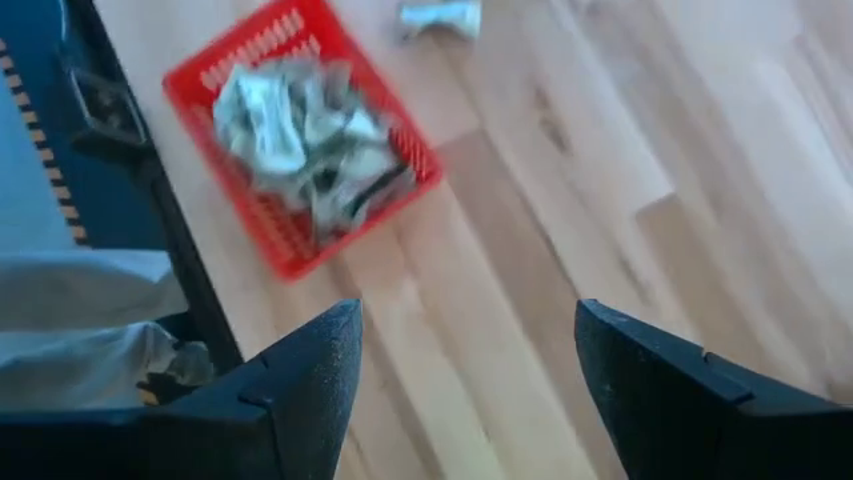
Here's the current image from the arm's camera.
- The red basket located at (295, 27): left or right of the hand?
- Left.
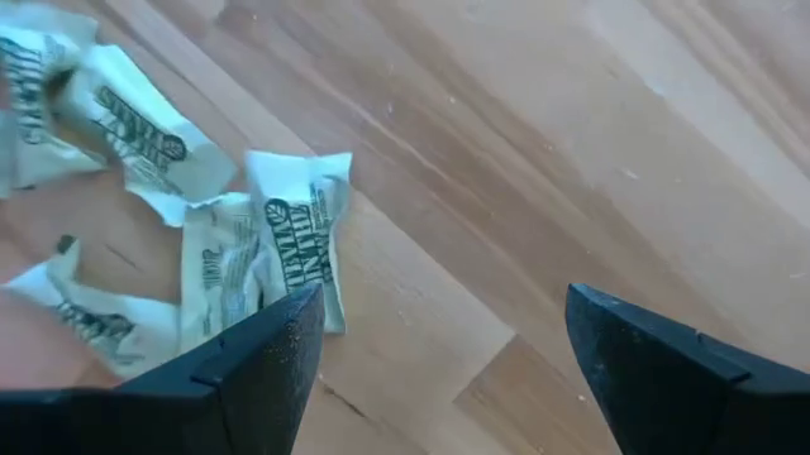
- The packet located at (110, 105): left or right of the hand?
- Left.
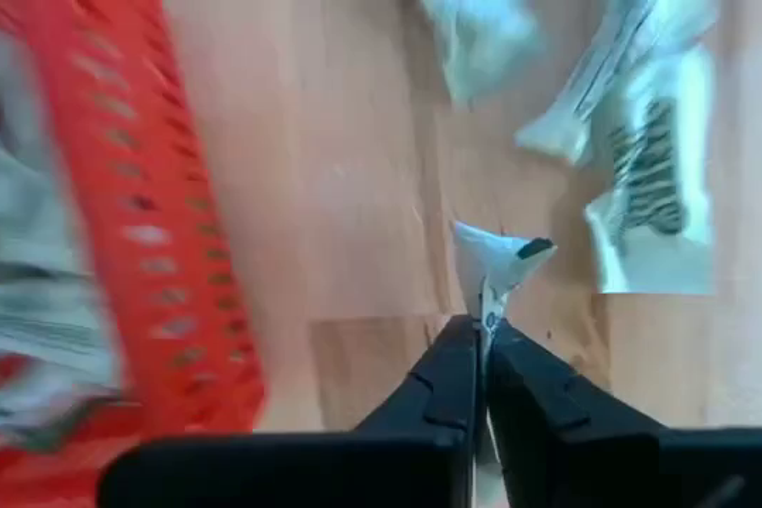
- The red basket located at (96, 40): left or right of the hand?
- Left.
